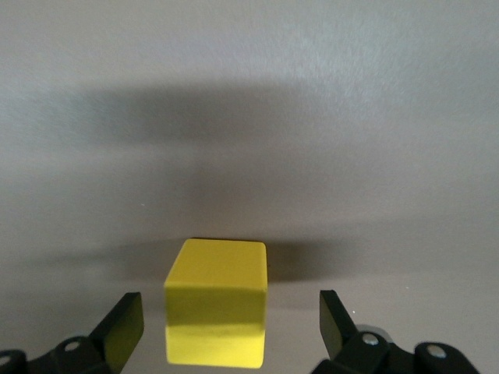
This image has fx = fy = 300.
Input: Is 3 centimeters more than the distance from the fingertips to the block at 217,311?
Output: Yes.
